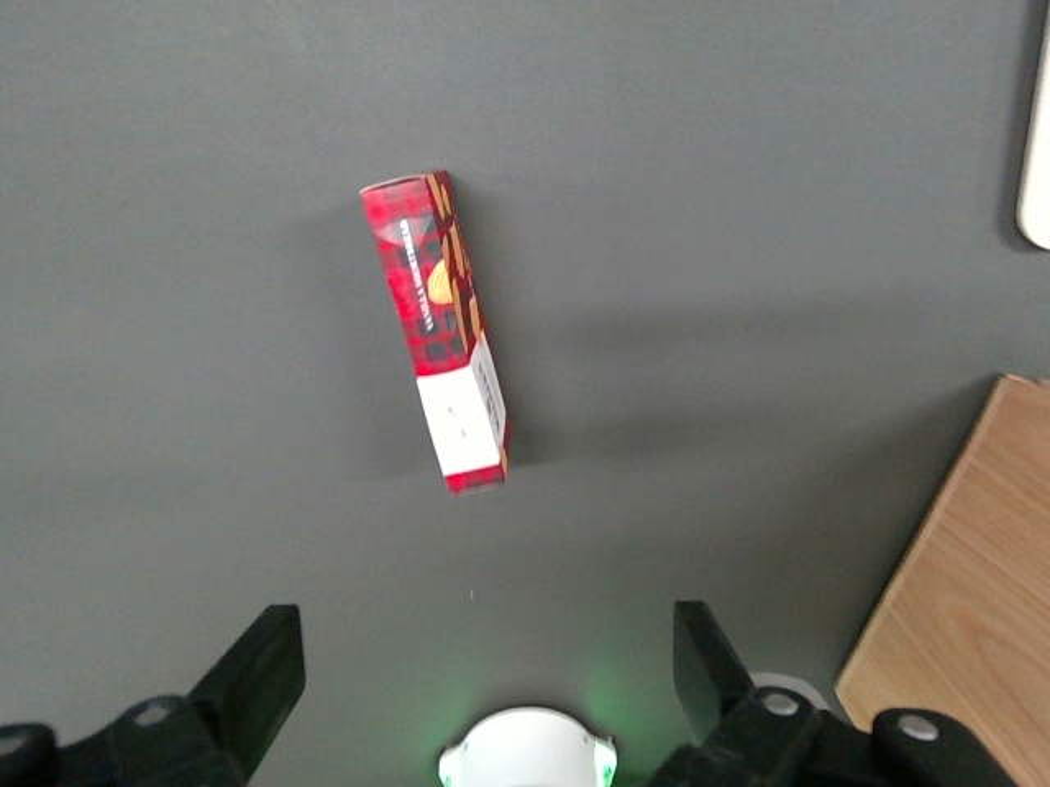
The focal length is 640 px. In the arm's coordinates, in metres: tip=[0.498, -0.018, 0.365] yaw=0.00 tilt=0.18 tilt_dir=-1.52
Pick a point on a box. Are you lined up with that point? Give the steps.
Box: at (410, 212)
Spot straight below the gripper: (506, 314)
Error right in the image ≈ -0.052 m
Error up in the image ≈ 0.084 m
Image right, in the arm's axes = (cos(yaw), sin(yaw)) = (cos(0.00), sin(0.00)) = (1.000, 0.000)
Image up, in the arm's axes = (-sin(yaw), cos(yaw)) = (0.000, 1.000)
Move = error right · image right + error up · image up = -0.052 · (1.000, 0.000) + 0.084 · (0.000, 1.000) = (-0.052, 0.084) m
Goal = tip + move = (0.498, -0.018) + (-0.052, 0.084) = (0.446, 0.066) m
Length of the move = √((-0.052)² + 0.084²) = 0.099 m
Lined up (within 0.02 m)? 0.099 ≥ 0.02, so no
